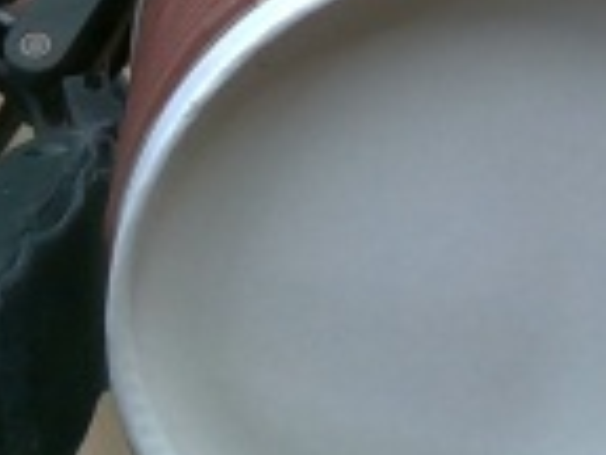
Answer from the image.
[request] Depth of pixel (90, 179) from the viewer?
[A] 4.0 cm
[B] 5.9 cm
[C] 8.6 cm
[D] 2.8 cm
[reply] [C] 8.6 cm
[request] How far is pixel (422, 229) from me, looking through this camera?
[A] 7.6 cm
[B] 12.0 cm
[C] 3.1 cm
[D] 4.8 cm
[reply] [A] 7.6 cm
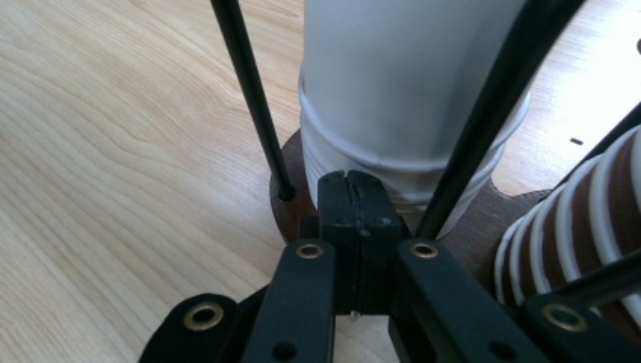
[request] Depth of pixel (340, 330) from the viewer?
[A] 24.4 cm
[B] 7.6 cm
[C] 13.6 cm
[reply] [C] 13.6 cm
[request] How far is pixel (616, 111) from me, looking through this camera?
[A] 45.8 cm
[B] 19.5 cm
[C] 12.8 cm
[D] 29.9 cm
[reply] [B] 19.5 cm
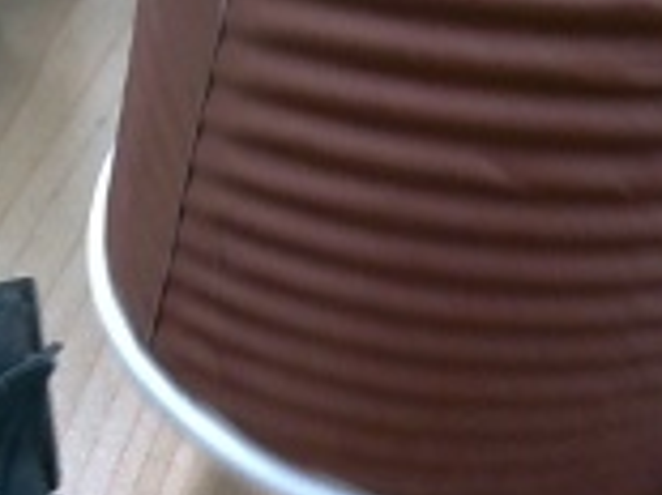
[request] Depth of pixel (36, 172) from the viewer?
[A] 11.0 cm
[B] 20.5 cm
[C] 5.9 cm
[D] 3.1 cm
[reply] [B] 20.5 cm
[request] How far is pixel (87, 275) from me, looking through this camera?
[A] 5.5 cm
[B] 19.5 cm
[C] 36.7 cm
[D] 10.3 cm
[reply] [B] 19.5 cm
